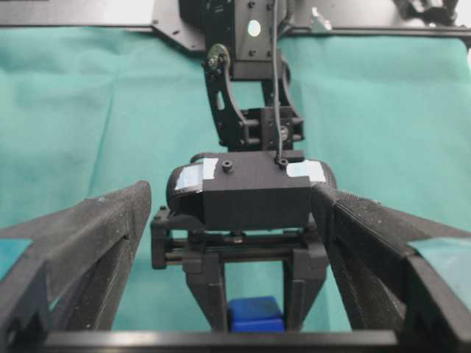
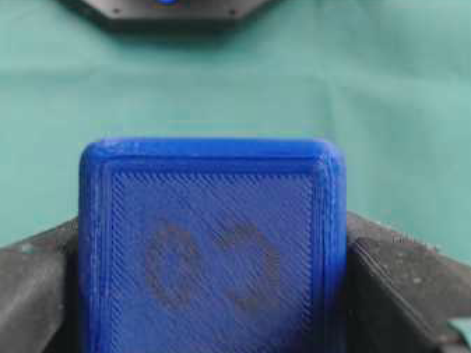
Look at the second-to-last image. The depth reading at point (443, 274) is 9.0 centimetres.
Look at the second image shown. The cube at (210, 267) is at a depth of 14.0 centimetres.
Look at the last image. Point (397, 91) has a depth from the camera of 56.5 centimetres.
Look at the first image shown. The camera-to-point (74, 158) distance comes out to 50.8 centimetres.
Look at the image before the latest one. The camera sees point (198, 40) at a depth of 60.5 centimetres.
